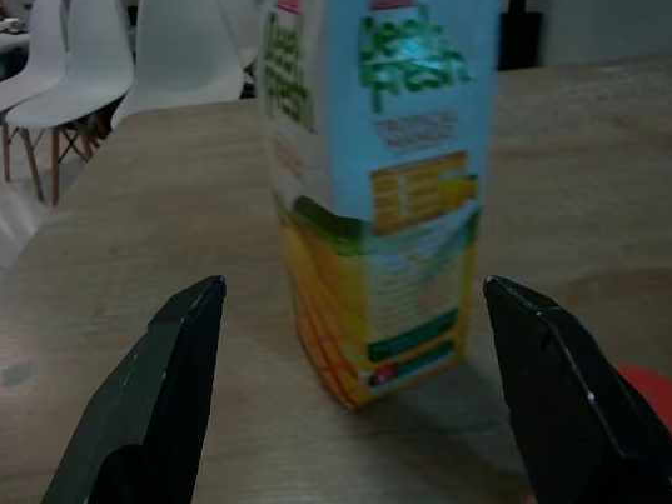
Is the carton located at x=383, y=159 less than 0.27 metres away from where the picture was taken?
yes
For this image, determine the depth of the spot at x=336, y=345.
0.231 metres
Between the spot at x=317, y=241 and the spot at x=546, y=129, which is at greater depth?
the spot at x=546, y=129
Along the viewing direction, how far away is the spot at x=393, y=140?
0.173 metres
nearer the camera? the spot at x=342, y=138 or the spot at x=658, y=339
the spot at x=342, y=138
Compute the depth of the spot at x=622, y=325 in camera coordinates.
0.282 metres
